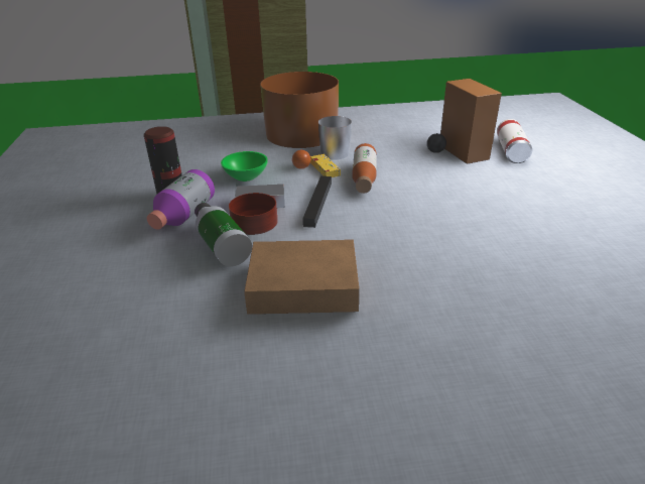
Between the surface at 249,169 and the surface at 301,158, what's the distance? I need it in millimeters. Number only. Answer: 119
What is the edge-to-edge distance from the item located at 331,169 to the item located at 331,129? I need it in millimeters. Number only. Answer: 9
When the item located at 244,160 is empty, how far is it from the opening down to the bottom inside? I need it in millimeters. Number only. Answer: 33
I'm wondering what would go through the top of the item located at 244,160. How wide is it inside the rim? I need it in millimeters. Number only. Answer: 87
